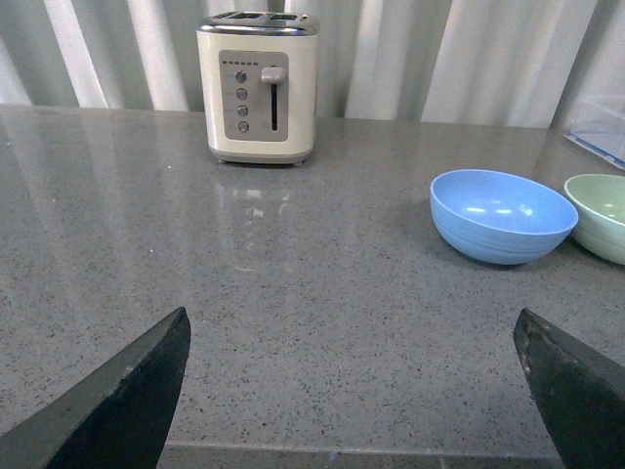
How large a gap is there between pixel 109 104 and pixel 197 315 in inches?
25.72

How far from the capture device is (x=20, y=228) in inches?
15.86

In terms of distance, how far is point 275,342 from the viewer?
11.30 inches

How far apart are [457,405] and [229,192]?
0.353 meters

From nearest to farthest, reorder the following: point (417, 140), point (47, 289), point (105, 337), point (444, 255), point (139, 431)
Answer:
point (139, 431) → point (105, 337) → point (47, 289) → point (444, 255) → point (417, 140)

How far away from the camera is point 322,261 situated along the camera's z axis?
0.374 metres

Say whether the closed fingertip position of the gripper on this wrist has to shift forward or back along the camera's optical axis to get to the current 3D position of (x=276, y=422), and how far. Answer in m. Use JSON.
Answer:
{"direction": "forward", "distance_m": 0.133}

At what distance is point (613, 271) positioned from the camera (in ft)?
1.248

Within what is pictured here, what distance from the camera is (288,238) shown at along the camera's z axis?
0.405m

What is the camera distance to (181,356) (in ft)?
0.309

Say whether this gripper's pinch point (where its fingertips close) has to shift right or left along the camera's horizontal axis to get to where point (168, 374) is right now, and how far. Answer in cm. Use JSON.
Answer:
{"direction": "left", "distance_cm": 4.1}

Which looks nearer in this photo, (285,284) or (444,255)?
(285,284)

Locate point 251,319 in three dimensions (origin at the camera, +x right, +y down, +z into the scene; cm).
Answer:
(-4.8, 6.2, 30.6)

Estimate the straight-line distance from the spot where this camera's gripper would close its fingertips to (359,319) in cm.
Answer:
21.4

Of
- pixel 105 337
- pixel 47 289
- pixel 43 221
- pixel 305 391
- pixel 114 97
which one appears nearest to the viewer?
pixel 305 391

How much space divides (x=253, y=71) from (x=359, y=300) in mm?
312

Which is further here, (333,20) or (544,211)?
(333,20)

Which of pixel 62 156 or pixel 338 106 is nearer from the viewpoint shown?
pixel 62 156

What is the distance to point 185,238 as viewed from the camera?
39.8 centimetres

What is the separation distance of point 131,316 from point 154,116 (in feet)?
1.877

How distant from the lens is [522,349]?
98 millimetres

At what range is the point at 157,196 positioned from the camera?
47.3cm

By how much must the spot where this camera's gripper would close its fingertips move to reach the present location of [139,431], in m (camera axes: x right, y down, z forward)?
(-0.043, 0.016, -0.026)

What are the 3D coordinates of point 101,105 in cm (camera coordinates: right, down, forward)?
(-42.2, -27.0, 77.3)

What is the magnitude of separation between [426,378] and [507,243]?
0.475ft

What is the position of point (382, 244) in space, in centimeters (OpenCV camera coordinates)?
(7.2, 0.5, 40.2)

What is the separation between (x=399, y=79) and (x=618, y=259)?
20.38 inches
